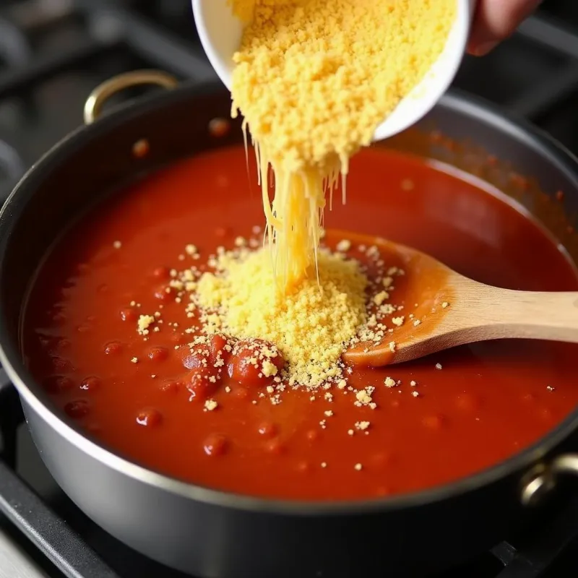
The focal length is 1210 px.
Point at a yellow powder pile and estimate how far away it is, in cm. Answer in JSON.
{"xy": [287, 315], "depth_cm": 57.5}
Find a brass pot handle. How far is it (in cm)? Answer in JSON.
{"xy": [122, 85], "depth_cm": 66.2}
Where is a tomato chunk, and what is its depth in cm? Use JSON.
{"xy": [255, 363], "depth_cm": 55.6}
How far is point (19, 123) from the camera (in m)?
0.756
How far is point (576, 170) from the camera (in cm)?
63.4
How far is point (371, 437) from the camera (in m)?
0.542
